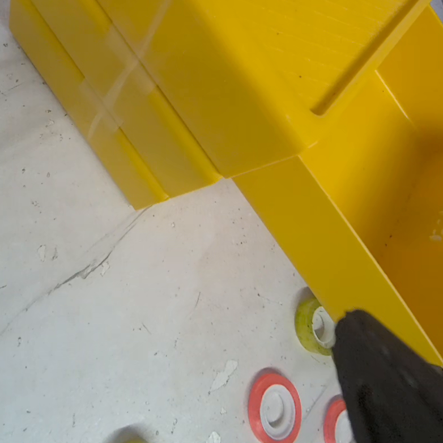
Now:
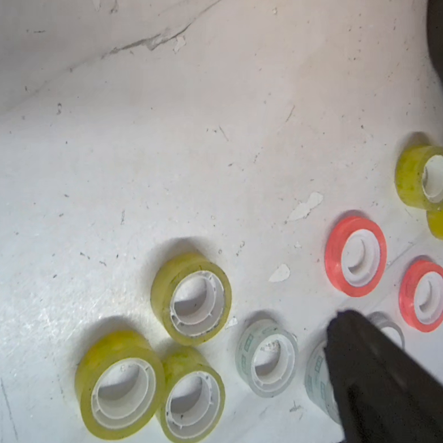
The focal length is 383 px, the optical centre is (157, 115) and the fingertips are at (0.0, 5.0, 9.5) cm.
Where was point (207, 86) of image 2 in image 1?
[129, 295]
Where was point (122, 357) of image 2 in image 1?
out of view
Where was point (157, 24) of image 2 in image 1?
[87, 258]
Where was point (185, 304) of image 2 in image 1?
out of view
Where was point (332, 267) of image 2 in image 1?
[255, 426]
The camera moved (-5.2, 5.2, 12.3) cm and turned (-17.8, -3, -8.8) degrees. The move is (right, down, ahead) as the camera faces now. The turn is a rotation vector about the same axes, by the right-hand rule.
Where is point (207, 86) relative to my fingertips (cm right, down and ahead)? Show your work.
In image 1: (129, 295)
Lens distortion: small, but non-square pixels can throw off triangulation
Depth by eye ~ 24.4 cm
Right of the camera = (x - centre x) * depth / focal length = (207 - 157) * 24.4 / 383 = 3.2 cm
Down from the camera = (y - centre y) * depth / focal length = (86 - 115) * 24.4 / 383 = -1.8 cm
Offset = (right, down, depth) - fingertips = (3.2, -1.8, 24.4) - (0.0, 5.0, 9.5) = (3.2, -6.8, 14.9) cm
Between the fingers? no
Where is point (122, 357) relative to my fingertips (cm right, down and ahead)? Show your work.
In image 1: out of view, so can't triangulate
Depth by eye ~ 20.6 cm
Right of the camera ~ -1.9 cm
Down from the camera ~ 12.2 cm
Offset = (right, down, depth) - fingertips = (-1.9, 12.2, 20.6) - (0.0, 5.0, 9.5) = (-1.9, 7.2, 11.1) cm
Between the fingers? no
